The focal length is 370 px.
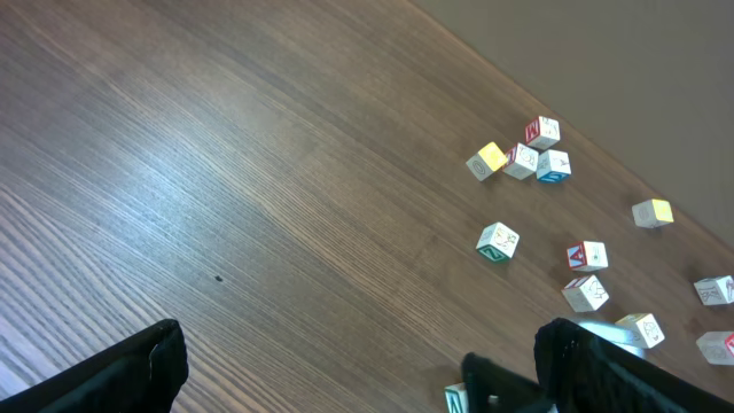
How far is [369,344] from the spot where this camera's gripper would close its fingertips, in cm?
28.0

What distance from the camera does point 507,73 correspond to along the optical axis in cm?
54.0

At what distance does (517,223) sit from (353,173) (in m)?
0.211

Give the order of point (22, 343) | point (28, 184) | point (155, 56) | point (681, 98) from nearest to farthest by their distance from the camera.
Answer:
point (22, 343) < point (28, 184) < point (155, 56) < point (681, 98)

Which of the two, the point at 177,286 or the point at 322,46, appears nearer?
the point at 177,286

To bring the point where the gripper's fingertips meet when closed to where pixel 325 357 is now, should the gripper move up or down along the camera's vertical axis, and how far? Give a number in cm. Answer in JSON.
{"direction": "down", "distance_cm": 10.4}

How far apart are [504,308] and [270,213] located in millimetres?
272

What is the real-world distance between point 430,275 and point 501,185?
0.158 m

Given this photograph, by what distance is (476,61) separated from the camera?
1.747 ft

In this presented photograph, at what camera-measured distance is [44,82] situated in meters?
0.356

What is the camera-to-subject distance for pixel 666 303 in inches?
18.82

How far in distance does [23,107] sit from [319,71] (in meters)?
0.292

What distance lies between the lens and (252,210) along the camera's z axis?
0.370 metres

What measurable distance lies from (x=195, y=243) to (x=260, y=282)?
7.0 centimetres

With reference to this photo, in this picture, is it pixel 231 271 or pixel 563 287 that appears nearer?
pixel 231 271

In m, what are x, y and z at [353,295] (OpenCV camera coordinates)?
(-0.014, 0.087, 0.370)

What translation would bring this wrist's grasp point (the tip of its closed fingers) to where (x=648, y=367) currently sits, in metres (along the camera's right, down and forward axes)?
(0.052, -0.005, -0.028)

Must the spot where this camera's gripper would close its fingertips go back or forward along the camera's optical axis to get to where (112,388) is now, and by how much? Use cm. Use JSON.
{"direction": "back", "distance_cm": 2.6}

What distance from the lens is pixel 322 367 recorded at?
34.0 centimetres

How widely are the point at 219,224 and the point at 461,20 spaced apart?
0.422m

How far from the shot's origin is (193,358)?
314mm

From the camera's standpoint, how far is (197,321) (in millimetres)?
324

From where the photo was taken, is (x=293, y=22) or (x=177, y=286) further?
(x=293, y=22)

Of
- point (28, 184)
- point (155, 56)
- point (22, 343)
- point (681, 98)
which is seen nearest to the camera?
point (22, 343)

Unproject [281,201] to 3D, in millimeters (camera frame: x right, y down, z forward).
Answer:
(-88, -6, 381)

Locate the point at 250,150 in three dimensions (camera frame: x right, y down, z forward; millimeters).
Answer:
(-123, -60, 391)

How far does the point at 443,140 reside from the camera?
1.529 feet
